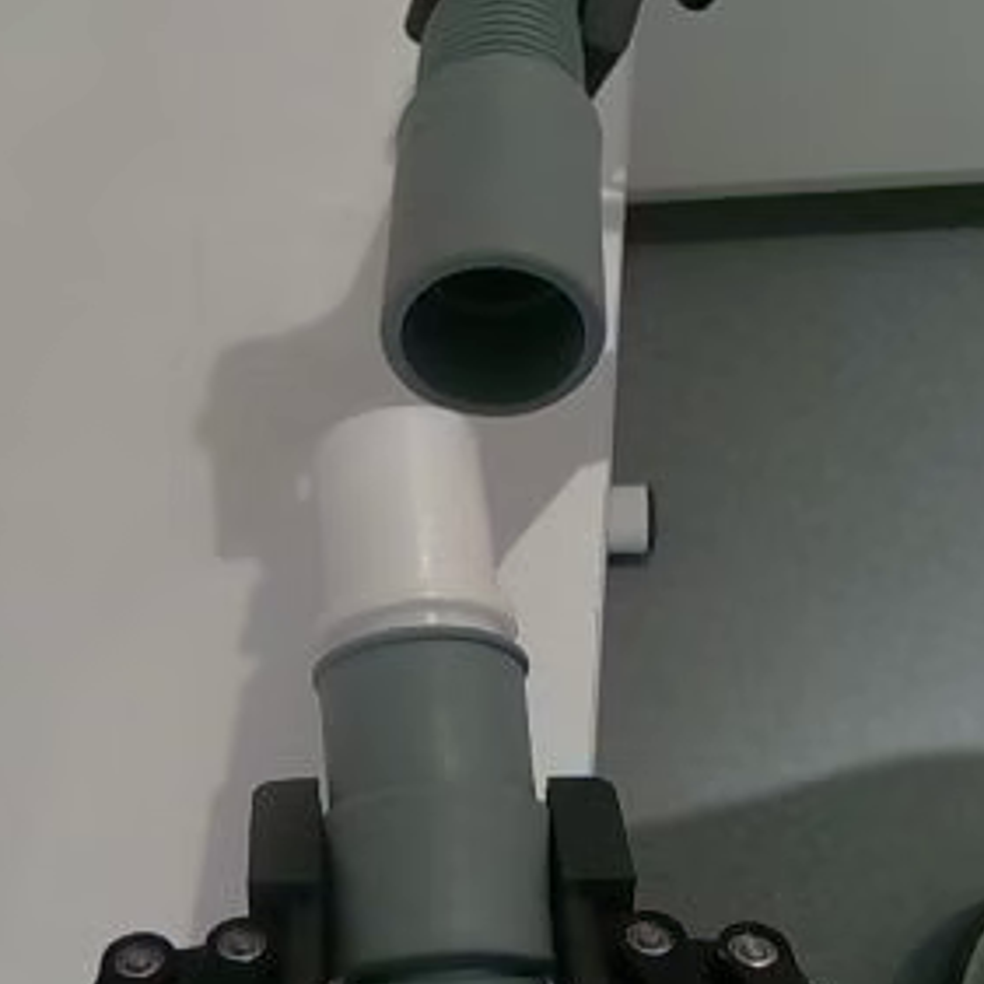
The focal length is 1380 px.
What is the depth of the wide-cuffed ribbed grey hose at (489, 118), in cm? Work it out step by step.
True size ~ 2.9 cm
Opposite edges: (409, 110), (597, 129)
Size in pixels = sqrt((597 - 409)**2 + (129 - 110)**2) = 189 px
Depth = focal length * true size / size in pixels = 1380 * 2.9 / 189 = 21.2 cm
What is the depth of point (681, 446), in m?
1.157
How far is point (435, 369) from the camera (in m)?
0.217
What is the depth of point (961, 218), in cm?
120.5
